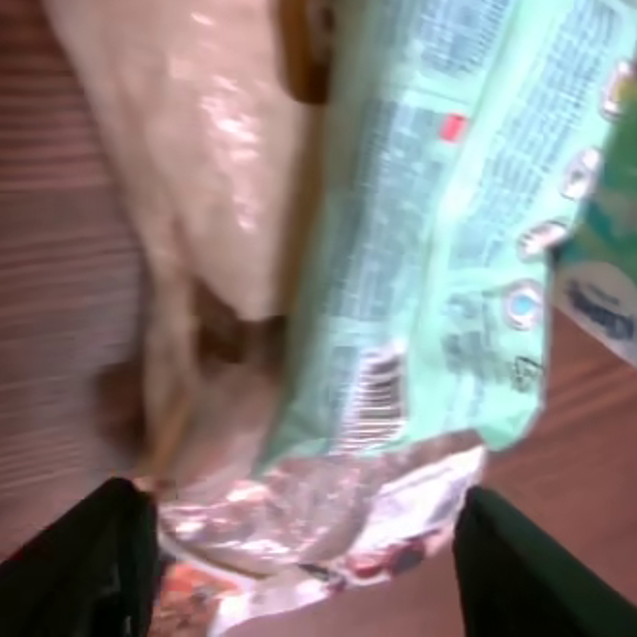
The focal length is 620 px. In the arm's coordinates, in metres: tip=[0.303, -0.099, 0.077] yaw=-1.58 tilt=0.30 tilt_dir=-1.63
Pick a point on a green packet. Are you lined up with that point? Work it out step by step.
Green packet: pixel (454, 236)
Going straight down, the gripper lands at: (216, 310)
Error right in the picture ≈ 0.049 m
Error up in the picture ≈ 0.023 m
Picture right, in the arm's axes = (cos(yaw), sin(yaw)) = (cos(-1.58), sin(-1.58)) = (-0.009, -1.000)
Picture up, in the arm's axes = (-sin(yaw), cos(yaw)) = (1.000, -0.009)
Move = error right · picture right + error up · picture up = 0.049 · (-0.009, -1.000) + 0.023 · (1.000, -0.009) = (0.023, -0.049) m
Target = tip + move = (0.303, -0.099) + (0.023, -0.049) = (0.326, -0.148) m
Length of the move = √(0.023² + (-0.049)²) = 0.054 m
Lined up (within 0.02 m)? 0.054 ≥ 0.02, so no
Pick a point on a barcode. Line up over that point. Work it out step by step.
Barcode: pixel (377, 393)
Going straight down, the gripper lands at: (216, 310)
Error right in the picture ≈ 0.030 m
Error up in the picture ≈ -0.010 m
Picture right, in the arm's axes = (cos(yaw), sin(yaw)) = (cos(-1.58), sin(-1.58)) = (-0.009, -1.000)
Picture up, in the arm's axes = (-sin(yaw), cos(yaw)) = (1.000, -0.009)
Move = error right · picture right + error up · picture up = 0.030 · (-0.009, -1.000) + (-0.010) · (1.000, -0.009) = (-0.010, -0.030) m
Target = tip + move = (0.303, -0.099) + (-0.010, -0.030) = (0.293, -0.129) m
Length of the move = √((-0.010)² + (-0.030)²) = 0.032 m
Lined up to begin with (within 0.02 m)? 0.032 ≥ 0.02, so no
